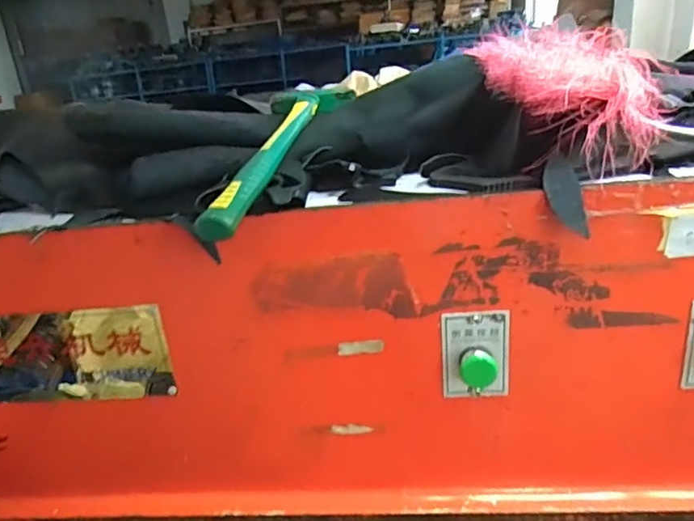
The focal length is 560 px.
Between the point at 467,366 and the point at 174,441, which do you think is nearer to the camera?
the point at 467,366

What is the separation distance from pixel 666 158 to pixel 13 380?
689mm

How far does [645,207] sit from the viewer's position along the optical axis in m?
0.47

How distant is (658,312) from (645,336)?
0.03m

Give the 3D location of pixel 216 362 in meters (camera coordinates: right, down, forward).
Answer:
(-0.130, 0.101, 0.554)

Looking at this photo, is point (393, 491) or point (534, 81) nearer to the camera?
point (534, 81)

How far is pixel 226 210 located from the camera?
431 mm

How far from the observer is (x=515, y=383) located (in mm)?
544

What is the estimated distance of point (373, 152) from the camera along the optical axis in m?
0.56

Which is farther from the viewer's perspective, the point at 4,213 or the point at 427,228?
the point at 4,213

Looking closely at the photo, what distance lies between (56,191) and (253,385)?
299 millimetres

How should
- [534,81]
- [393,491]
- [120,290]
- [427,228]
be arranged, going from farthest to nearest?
[393,491] > [120,290] > [427,228] > [534,81]

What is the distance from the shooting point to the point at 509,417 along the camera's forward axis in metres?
0.56

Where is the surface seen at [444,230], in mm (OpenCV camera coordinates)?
(83, -26, 489)

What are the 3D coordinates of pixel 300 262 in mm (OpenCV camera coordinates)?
(-43, 2, 505)

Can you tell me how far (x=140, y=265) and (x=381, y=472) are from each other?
0.33 metres

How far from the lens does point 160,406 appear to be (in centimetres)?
58.1

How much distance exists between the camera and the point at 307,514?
603 millimetres

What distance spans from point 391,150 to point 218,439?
35.5 centimetres

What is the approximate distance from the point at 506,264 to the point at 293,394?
242mm

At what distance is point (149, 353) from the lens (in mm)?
553

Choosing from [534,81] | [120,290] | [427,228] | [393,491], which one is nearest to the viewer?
[534,81]

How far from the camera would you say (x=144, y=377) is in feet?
1.85
